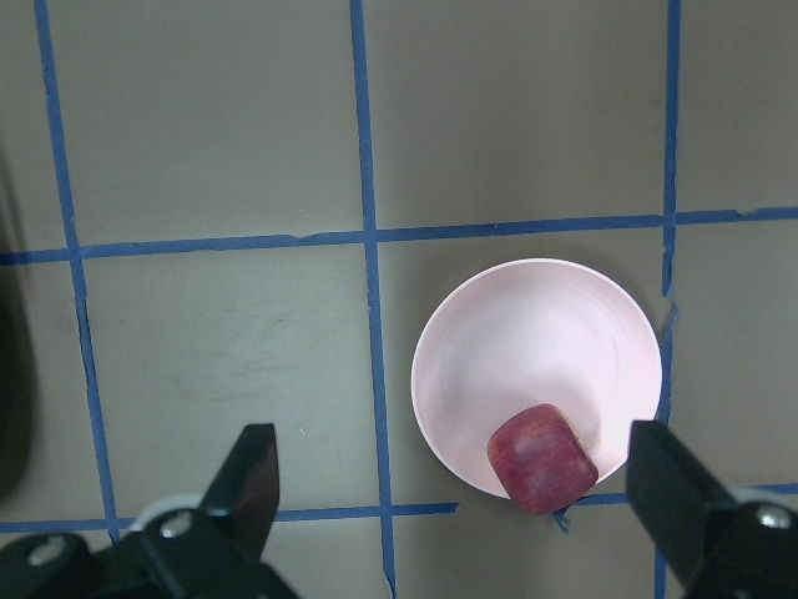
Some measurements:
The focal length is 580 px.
<question>Which edge of the image, left or right, is the apple closer to than the gripper is?</question>
<answer>right</answer>
<question>If the robot turns its camera a little to the left, does the apple move toward the middle of the view?</question>
<answer>no</answer>
